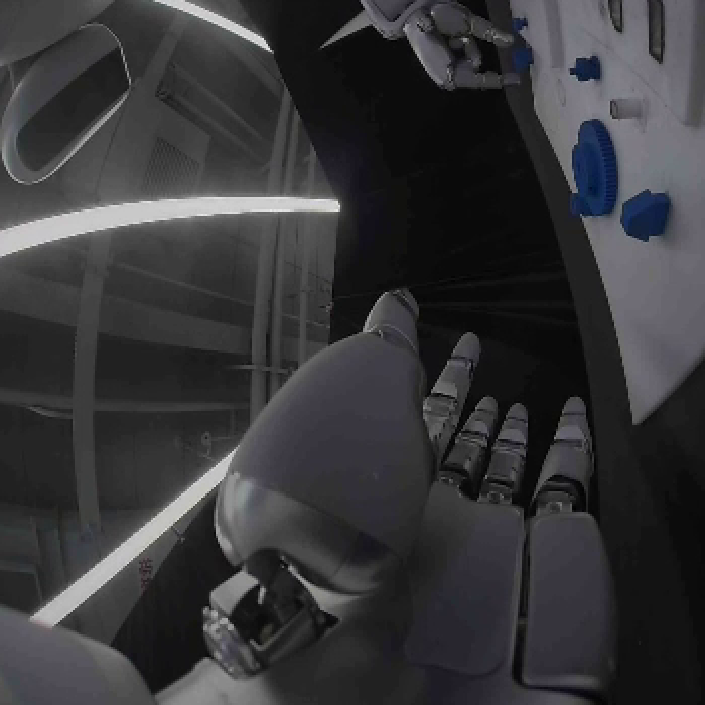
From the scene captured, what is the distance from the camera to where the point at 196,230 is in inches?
85.61

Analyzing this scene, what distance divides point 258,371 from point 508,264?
6.187ft

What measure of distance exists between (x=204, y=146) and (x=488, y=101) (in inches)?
101.06

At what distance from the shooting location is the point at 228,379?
8.069 feet

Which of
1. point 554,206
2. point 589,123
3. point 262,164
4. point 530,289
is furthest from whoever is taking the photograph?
point 262,164

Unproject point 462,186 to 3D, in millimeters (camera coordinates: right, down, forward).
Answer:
(541, -662, 1171)

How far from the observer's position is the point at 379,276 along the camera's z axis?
1361 mm

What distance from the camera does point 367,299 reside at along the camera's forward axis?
1.34 metres

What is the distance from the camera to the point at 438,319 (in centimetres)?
103.4

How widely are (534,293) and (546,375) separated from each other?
0.32 metres

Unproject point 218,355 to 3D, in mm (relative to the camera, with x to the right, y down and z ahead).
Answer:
(-1255, 40, 2393)

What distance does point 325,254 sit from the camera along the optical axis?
311.7cm

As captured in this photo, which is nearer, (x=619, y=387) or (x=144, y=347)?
(x=619, y=387)

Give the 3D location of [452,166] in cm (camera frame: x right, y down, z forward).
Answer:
(52.1, -79.1, 123.1)

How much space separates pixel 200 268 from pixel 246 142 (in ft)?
4.48

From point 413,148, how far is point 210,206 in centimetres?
130.7

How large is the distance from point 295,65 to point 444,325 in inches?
56.45

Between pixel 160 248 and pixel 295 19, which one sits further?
pixel 160 248

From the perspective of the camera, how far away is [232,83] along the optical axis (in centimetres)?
231.1

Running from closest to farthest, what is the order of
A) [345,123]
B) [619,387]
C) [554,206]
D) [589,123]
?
[589,123] → [619,387] → [554,206] → [345,123]

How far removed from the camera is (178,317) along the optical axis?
184.6 centimetres

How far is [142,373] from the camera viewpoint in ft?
6.28
